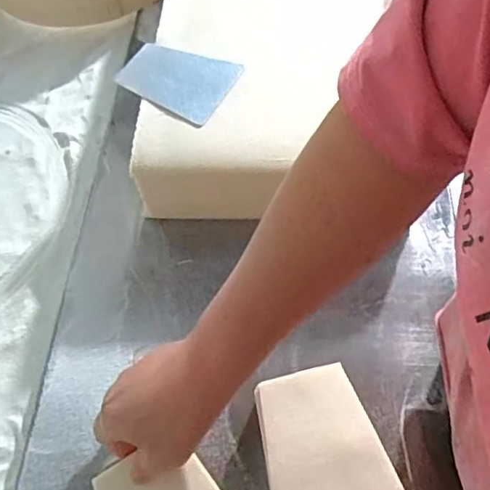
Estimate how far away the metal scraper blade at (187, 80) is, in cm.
53.8
